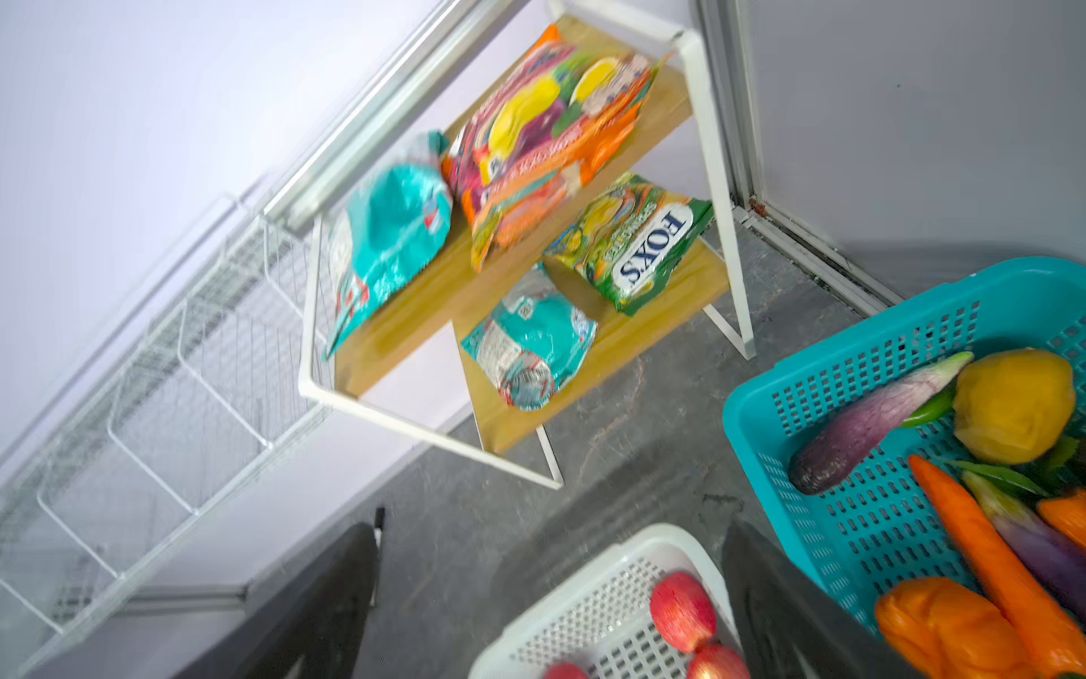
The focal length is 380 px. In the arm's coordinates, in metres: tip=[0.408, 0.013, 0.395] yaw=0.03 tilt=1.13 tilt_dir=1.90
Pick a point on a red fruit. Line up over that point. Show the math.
Red fruit: pixel (684, 614)
Where the gripper would land: (754, 576)
Gap right in the picture ~ -0.056 m
Gap up in the picture ~ -0.025 m
Picture right, in the arm's axes = (cos(yaw), sin(yaw)) = (cos(0.03), sin(0.03)) = (1.000, 0.030)
Picture up, in the arm's axes = (-sin(yaw), cos(yaw)) = (-0.030, 1.000)
Move = gap right * picture right + gap up * picture up = -0.056 * (1.000, 0.030) + (-0.025) * (-0.030, 1.000) = (-0.055, -0.027) m
Goal = tip + move = (0.408, 0.013) + (-0.055, -0.027) = (0.353, -0.014) m
Length of the move = sqrt((-0.055)**2 + (-0.027)**2) = 0.061 m
Lined up before the move (within 0.02 m)? 0.061 >= 0.02, so no
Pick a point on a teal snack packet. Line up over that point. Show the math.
Teal snack packet: pixel (529, 345)
Where the gripper would land: (754, 576)
Gap right in the picture ~ -0.127 m
Gap up in the picture ~ 0.183 m
Picture right, in the arm's axes = (cos(yaw), sin(yaw)) = (cos(0.03), sin(0.03)) = (1.000, 0.030)
Picture up, in the arm's axes = (-sin(yaw), cos(yaw)) = (-0.030, 1.000)
Move = gap right * picture right + gap up * picture up = -0.127 * (1.000, 0.030) + 0.183 * (-0.030, 1.000) = (-0.132, 0.179) m
Goal = tip + move = (0.408, 0.013) + (-0.132, 0.179) = (0.276, 0.192) m
Length of the move = sqrt((-0.132)**2 + 0.179**2) = 0.222 m
Lined up before the move (within 0.02 m)? 0.222 >= 0.02, so no
